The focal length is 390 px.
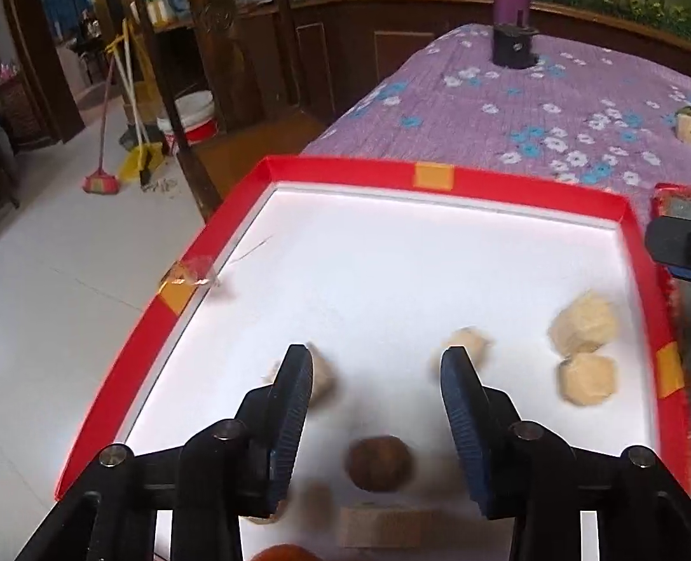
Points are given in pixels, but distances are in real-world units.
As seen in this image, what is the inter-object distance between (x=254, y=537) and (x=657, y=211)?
34.6 centimetres

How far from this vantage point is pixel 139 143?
73.49 inches

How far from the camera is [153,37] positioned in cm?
75.8

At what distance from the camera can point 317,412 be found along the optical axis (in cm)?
17.1

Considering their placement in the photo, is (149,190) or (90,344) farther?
(149,190)

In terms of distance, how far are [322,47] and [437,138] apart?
50.63 inches

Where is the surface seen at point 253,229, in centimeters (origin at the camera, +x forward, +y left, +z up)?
(26.0, 6.3, 3.5)

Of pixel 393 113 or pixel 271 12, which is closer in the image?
pixel 393 113

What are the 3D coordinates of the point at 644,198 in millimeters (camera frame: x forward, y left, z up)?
(258, -255, 68)

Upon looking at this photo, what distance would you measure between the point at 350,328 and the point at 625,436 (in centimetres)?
14.9

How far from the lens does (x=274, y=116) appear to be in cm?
103.8

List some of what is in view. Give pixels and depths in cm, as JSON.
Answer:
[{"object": "flat beige block", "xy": [389, 527], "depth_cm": 11.6}, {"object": "purple flowered tablecloth", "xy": [539, 117], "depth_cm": 36.0}, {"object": "red-rimmed white tray", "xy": [520, 187], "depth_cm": 23.2}, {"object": "beige chunk", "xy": [690, 126], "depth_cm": 30.2}, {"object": "dark brown fruit", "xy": [380, 463], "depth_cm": 13.5}, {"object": "purple bottle", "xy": [515, 2], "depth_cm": 45.3}]

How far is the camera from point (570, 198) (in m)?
0.222

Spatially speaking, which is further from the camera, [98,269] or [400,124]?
[98,269]

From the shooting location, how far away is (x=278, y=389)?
0.097 m

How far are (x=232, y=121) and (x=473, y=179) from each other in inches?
36.62

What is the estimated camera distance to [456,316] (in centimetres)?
19.6

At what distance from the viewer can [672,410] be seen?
0.398 ft
